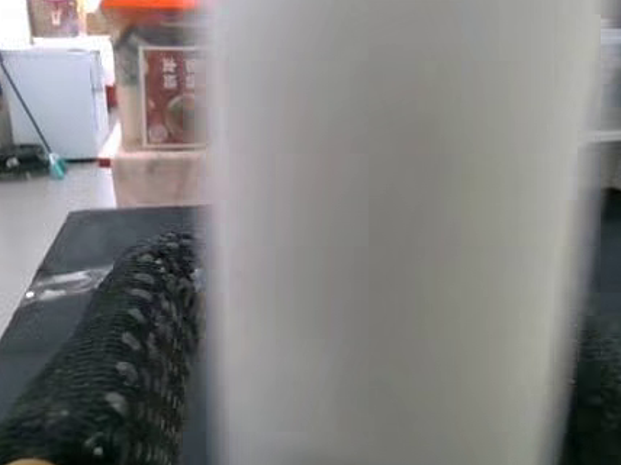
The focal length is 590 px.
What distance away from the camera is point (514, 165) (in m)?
0.060

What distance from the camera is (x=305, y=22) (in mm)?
55

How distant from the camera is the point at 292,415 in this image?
61 mm

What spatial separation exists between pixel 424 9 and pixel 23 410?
0.056 meters

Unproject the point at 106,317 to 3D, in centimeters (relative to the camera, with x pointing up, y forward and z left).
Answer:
(-1.0, 6.8, 2.4)

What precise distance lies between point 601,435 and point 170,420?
0.158 feet

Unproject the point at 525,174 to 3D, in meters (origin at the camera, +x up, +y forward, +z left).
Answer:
(0.006, 0.060, -0.022)

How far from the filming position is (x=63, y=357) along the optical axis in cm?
6.4

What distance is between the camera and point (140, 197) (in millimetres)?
1083

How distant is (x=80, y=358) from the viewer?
62mm

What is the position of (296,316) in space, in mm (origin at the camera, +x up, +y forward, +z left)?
(-8, 58, 1)

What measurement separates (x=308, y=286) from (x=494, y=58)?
0.093 feet

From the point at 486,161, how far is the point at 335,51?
0.73 inches

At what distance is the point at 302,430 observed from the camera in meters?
0.061

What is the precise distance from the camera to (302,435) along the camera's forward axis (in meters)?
0.061

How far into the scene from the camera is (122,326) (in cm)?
6.6
